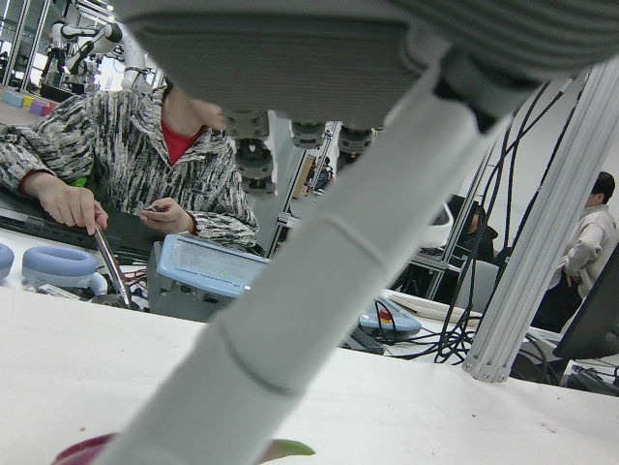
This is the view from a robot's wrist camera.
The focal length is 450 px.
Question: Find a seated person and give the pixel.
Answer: (x=127, y=165)

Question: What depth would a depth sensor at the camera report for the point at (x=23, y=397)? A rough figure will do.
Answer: 297 mm

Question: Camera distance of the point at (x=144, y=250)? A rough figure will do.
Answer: 886 mm

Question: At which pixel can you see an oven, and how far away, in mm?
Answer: This photo doesn't show any oven.

